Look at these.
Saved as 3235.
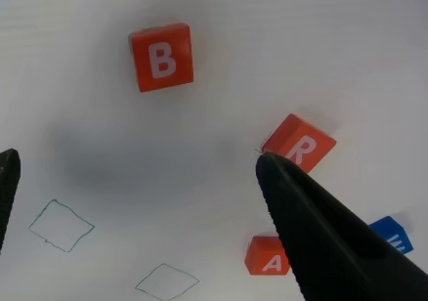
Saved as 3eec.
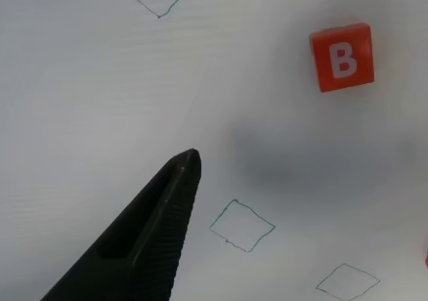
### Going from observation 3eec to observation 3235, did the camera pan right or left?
Right

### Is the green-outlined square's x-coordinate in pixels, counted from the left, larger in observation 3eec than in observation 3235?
Yes

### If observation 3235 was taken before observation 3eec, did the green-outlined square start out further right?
No

